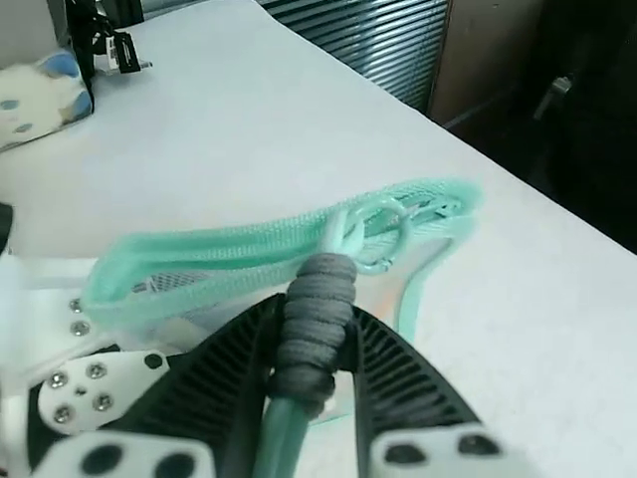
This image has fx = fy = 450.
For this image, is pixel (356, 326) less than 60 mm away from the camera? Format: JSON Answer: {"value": false}
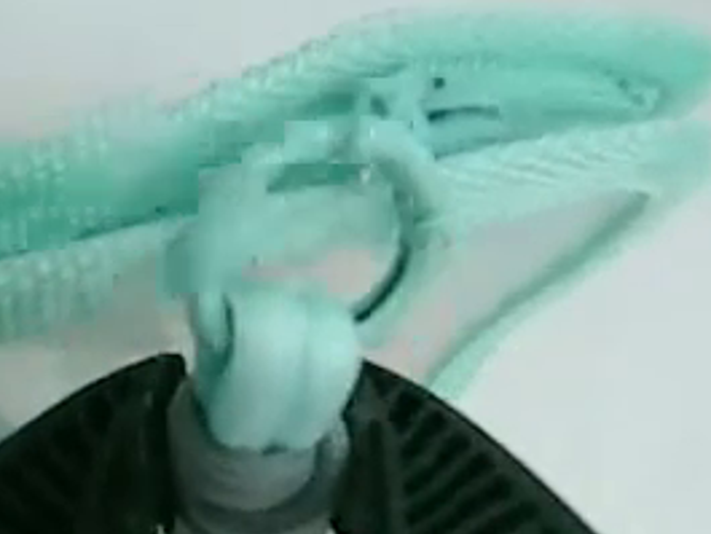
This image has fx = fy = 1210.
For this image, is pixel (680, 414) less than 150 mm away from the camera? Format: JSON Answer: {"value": false}
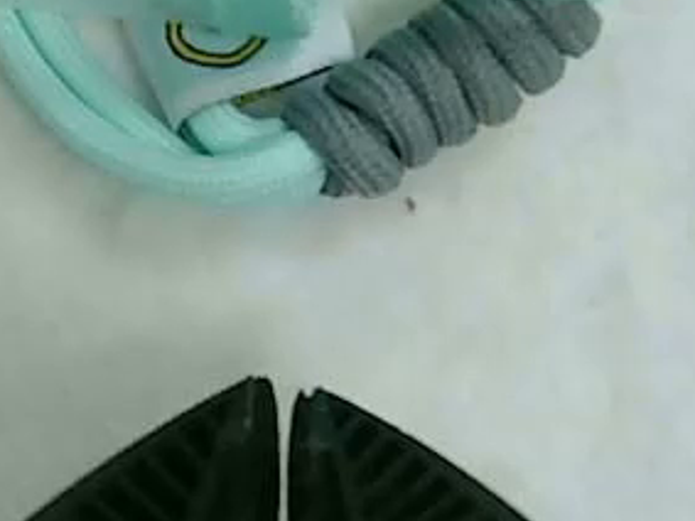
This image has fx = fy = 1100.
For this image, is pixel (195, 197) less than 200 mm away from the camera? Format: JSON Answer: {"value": true}
